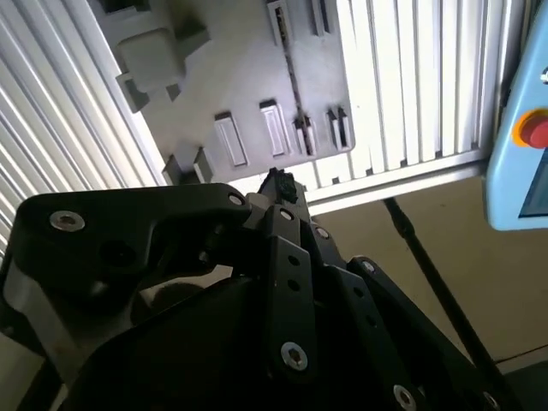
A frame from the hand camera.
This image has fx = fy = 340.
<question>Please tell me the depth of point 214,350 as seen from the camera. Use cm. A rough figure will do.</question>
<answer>6</answer>
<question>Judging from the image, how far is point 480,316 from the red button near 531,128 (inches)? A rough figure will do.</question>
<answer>69</answer>
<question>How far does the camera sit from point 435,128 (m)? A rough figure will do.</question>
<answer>0.37</answer>
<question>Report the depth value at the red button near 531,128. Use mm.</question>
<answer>312</answer>
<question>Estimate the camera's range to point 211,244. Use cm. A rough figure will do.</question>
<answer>11</answer>
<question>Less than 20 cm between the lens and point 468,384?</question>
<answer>yes</answer>
